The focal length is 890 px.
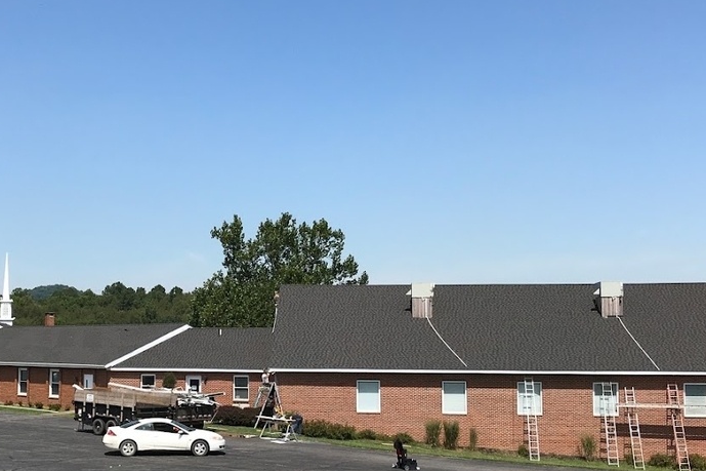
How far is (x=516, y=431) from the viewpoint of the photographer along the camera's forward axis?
40905 millimetres

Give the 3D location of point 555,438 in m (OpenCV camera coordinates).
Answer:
(9.02, 9.12, 40.60)

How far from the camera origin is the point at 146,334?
53805 mm

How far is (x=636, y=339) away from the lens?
141 feet

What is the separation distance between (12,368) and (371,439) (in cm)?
2692

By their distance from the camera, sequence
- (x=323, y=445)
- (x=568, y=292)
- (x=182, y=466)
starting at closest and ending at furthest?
1. (x=182, y=466)
2. (x=323, y=445)
3. (x=568, y=292)

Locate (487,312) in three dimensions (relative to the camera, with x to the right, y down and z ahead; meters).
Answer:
(6.78, 3.97, 46.27)

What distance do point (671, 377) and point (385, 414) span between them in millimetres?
12662

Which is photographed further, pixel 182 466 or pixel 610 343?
pixel 610 343

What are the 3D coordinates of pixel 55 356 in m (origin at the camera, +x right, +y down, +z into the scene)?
(-18.30, 7.44, 53.10)

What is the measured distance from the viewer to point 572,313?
1795 inches

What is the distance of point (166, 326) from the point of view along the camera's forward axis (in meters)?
54.5

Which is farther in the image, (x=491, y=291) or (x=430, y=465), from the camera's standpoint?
(x=491, y=291)

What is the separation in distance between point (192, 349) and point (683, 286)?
26134 mm

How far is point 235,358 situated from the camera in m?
47.9

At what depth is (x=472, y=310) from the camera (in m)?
46.5

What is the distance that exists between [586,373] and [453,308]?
8.30 metres

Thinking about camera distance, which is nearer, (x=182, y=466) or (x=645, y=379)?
(x=182, y=466)

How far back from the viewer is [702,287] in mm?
46892

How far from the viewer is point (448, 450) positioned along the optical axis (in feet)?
126

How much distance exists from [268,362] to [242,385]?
375cm

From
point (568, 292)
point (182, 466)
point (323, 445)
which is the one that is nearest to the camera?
point (182, 466)

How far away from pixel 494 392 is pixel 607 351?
18.2 feet
